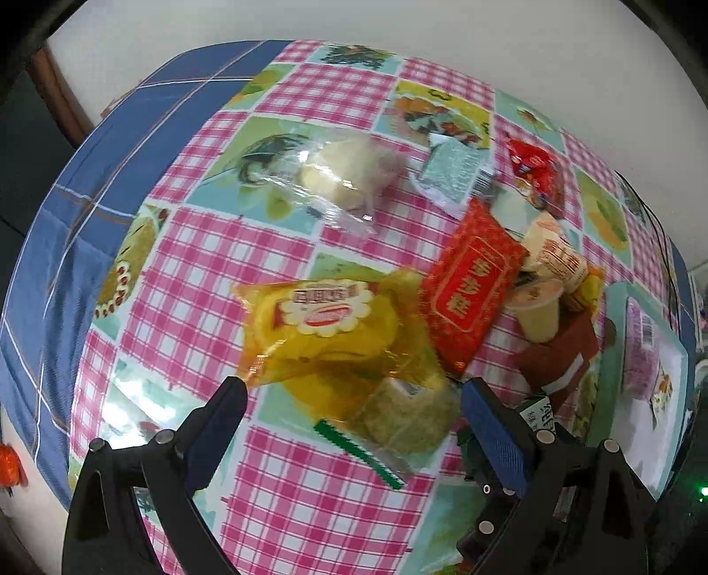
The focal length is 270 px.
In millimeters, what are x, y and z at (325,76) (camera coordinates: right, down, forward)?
(-32, -265, 233)

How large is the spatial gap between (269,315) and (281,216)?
0.302ft

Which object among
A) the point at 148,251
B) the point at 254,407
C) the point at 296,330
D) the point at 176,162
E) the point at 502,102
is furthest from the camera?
the point at 502,102

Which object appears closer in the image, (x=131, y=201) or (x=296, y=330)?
(x=296, y=330)

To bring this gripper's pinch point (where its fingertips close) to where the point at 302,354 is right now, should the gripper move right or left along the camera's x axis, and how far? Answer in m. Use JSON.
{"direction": "left", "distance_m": 0.023}

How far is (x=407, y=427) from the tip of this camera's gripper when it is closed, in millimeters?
45

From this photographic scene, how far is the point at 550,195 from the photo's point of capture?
0.166 m

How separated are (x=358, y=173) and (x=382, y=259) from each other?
0.059 meters

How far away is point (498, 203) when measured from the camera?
205mm

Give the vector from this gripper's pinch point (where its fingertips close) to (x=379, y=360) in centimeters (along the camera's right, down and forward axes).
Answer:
(1.3, -0.6, 0.4)

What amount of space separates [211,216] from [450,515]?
277mm

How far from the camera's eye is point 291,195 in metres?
0.154

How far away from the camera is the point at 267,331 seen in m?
0.120

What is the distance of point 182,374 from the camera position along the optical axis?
15.0 cm

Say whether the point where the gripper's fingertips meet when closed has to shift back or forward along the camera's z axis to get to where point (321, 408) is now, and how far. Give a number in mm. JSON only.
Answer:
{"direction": "forward", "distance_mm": 23}

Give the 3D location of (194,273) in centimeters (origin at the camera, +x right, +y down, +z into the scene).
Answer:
(-11.2, -2.1, 16.8)

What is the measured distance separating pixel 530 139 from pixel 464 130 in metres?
0.102

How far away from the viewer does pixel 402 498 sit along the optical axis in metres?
0.139

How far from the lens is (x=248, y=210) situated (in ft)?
0.599

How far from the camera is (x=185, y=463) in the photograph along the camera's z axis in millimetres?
57

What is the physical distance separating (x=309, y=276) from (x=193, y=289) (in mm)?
83

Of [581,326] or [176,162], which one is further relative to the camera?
[176,162]

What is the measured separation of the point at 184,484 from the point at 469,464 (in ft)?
0.483

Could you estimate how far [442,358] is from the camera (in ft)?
0.529

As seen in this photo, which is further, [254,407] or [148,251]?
[148,251]

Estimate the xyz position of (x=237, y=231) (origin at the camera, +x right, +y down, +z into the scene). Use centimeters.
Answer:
(-8.2, -5.2, 17.8)

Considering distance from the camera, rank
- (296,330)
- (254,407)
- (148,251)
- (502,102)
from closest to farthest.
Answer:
(296,330) < (254,407) < (148,251) < (502,102)
